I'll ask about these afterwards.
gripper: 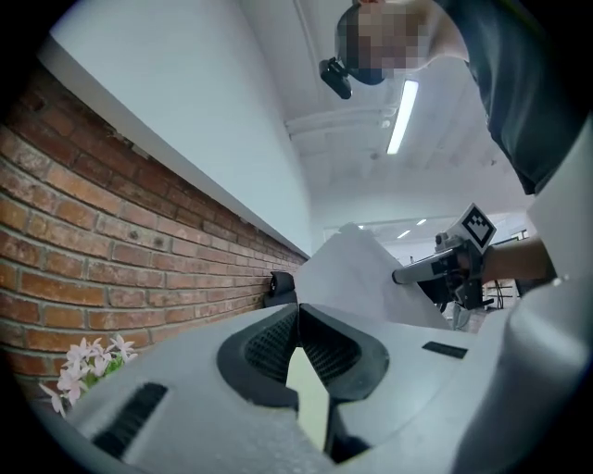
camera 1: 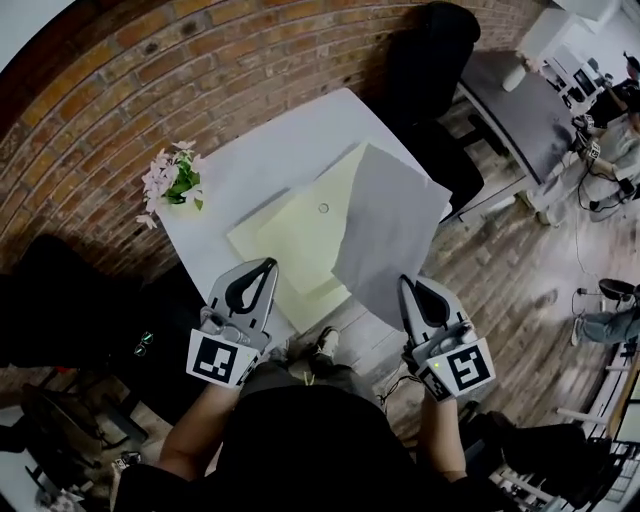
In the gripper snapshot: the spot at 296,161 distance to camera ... 1.91 metres
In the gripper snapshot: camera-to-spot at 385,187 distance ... 2.66 metres
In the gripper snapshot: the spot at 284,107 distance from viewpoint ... 1.46 metres
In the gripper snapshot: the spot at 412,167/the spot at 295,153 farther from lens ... the spot at 412,167
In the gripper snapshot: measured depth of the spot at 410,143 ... 1.82 metres
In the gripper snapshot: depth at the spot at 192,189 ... 0.47 metres
